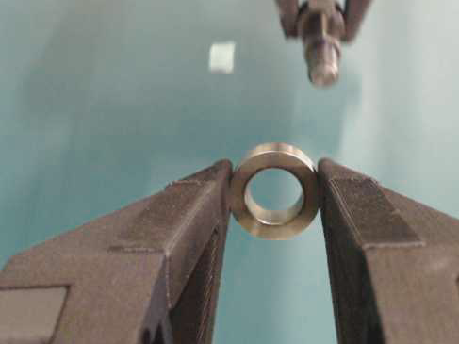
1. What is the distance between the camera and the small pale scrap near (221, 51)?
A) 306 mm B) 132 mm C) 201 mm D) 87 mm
A) 306 mm
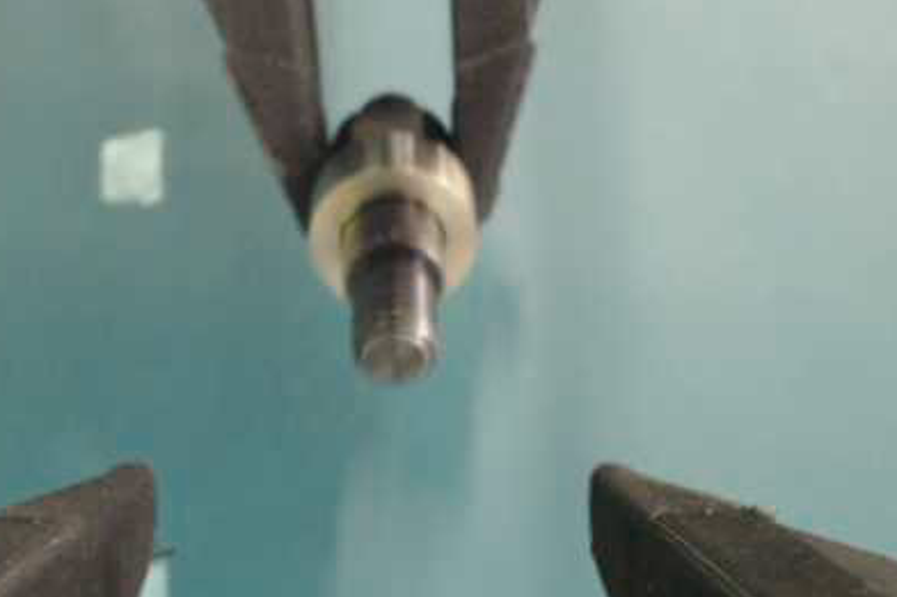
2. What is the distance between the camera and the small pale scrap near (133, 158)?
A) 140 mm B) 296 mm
B) 296 mm
